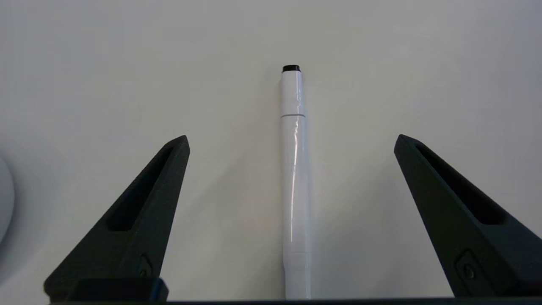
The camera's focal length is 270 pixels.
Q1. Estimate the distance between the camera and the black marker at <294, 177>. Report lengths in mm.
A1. 165 millimeters

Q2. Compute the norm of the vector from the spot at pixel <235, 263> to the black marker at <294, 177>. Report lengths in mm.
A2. 62 millimeters

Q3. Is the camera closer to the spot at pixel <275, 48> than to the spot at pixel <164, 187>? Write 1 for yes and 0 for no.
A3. 0

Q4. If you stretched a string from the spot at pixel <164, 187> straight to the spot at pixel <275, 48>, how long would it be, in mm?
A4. 145 millimeters

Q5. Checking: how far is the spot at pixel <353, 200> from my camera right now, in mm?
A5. 167 millimeters

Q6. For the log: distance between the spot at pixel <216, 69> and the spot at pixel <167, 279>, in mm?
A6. 142 millimeters

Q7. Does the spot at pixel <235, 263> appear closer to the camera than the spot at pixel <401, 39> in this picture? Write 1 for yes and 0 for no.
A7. 1

